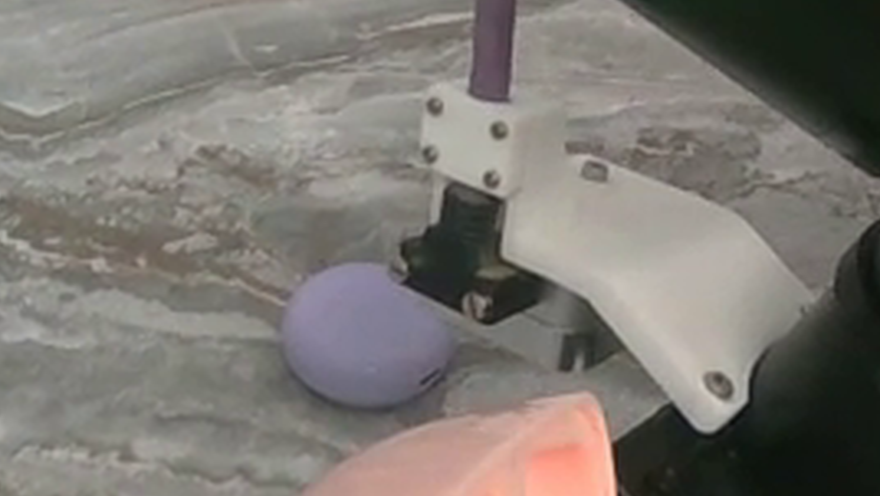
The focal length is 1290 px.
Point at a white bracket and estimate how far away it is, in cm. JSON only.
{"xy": [635, 270], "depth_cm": 23.1}
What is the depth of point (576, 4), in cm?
55.7
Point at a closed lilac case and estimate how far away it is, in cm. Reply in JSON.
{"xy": [372, 343], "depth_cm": 37.1}
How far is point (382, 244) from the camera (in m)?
0.429
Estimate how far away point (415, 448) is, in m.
0.083
